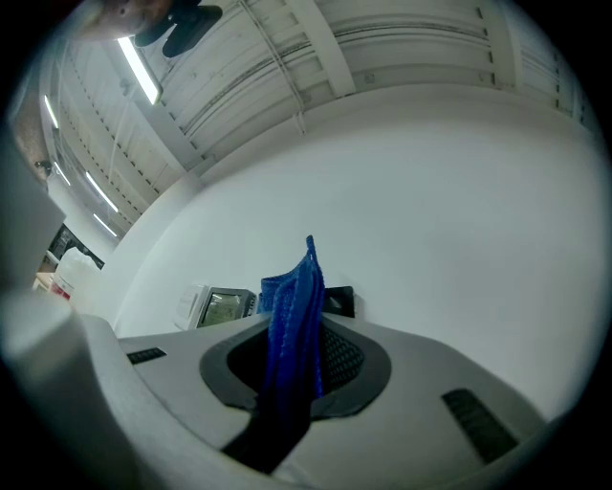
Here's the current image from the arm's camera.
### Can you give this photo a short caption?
Gripper's view of a blue cloth indoors

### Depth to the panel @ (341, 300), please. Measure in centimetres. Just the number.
10.9

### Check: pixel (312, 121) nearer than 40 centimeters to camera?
No.

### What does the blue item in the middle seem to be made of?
It seems to be made of fabric.

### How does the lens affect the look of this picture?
It is a wide fisheye view, with curved lines and dark corners.

